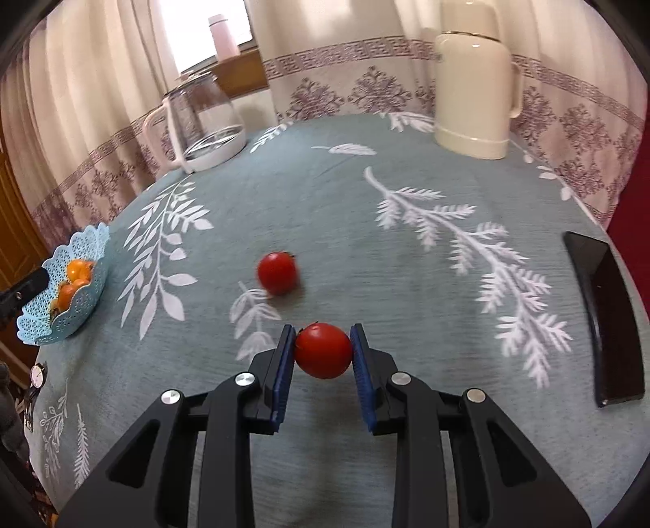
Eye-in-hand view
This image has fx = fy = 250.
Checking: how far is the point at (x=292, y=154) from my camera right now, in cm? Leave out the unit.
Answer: 35.6
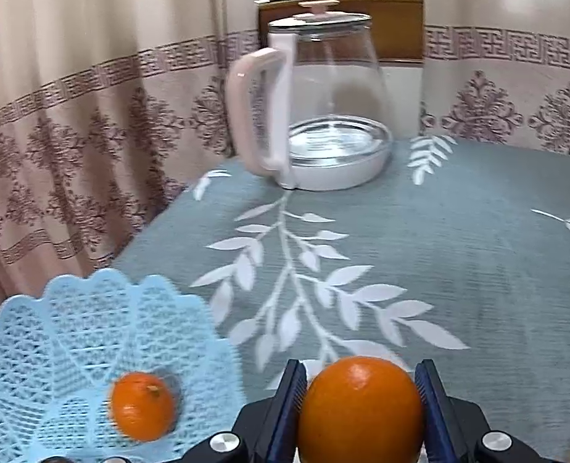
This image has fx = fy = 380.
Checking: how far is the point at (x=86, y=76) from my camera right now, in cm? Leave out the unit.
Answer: 65.1
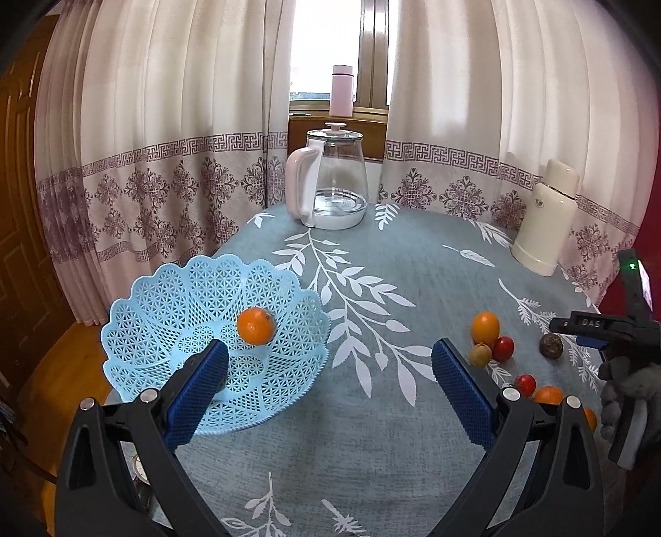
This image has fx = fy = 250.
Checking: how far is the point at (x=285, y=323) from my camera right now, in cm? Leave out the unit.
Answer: 26.6
